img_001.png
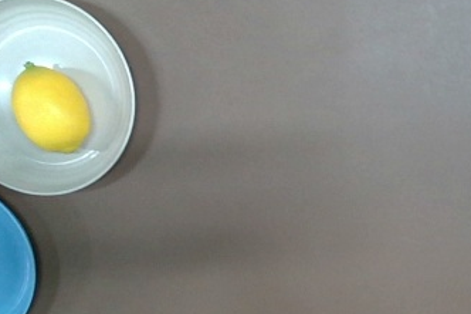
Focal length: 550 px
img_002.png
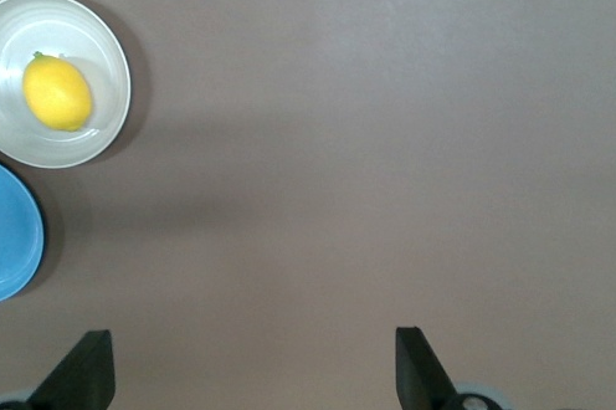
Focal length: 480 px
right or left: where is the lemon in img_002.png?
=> Left.
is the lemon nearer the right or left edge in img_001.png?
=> Left.
